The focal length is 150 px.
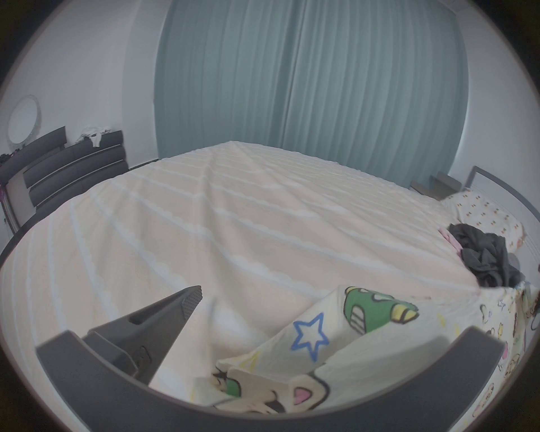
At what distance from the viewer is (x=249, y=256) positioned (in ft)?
0.58

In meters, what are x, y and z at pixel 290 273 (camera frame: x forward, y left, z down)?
(0.164, -0.025, 0.068)

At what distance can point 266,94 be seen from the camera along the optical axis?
0.98m

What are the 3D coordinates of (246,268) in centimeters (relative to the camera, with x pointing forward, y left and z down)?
(16.0, 2.6, 6.0)

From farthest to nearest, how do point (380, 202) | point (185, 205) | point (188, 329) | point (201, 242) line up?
point (380, 202), point (185, 205), point (201, 242), point (188, 329)

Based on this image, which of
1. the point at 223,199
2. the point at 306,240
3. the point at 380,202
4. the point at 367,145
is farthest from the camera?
the point at 367,145

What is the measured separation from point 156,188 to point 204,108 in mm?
1370

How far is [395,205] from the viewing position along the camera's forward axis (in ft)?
1.42

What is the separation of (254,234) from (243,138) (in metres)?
1.29

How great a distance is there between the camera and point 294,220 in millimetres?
258

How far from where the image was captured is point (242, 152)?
2.138 ft

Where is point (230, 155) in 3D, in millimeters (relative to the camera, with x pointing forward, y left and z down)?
(601, 172, -266)

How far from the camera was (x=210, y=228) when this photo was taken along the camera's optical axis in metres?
0.21

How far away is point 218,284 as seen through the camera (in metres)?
0.14

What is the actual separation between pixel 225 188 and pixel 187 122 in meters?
1.55

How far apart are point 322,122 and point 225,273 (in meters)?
1.27

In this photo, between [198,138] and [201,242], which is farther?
[198,138]

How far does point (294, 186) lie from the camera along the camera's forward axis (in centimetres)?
39.1

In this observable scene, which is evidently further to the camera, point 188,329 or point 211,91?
point 211,91

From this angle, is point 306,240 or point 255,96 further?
point 255,96

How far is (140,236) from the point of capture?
170mm

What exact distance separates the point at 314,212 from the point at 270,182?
0.507ft

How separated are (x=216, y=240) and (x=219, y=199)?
0.12 metres
